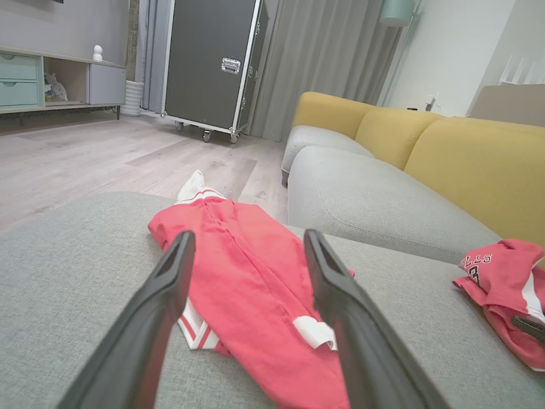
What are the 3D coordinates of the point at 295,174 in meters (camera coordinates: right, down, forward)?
(0.104, -0.137, 1.312)

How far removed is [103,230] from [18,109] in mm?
1882

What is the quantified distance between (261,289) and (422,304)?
0.214 meters

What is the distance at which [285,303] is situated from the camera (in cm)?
22.6

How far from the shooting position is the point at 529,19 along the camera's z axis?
61.02 inches

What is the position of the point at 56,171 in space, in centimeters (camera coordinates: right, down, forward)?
(-105.3, -16.5, 125.7)

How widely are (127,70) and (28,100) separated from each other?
1.413m

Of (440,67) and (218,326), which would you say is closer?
(218,326)

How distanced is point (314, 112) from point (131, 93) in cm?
186.0

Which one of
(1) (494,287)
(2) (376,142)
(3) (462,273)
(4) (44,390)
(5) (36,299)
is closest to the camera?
(4) (44,390)

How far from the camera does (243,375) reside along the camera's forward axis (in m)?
0.189

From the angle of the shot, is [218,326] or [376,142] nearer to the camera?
[218,326]

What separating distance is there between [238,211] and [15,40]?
2465 millimetres

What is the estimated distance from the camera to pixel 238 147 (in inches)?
107.27

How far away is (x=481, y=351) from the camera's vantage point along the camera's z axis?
282mm

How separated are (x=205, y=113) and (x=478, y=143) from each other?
2.042 meters

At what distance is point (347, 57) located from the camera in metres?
3.296

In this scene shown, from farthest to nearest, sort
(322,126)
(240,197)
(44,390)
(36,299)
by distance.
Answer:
1. (322,126)
2. (240,197)
3. (36,299)
4. (44,390)

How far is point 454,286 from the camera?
1.298 feet

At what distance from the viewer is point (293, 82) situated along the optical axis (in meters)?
3.381

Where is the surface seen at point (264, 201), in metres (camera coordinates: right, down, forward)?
(-0.045, -0.016, 1.563)

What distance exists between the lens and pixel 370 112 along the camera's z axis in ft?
8.297

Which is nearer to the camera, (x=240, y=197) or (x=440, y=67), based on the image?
(x=240, y=197)
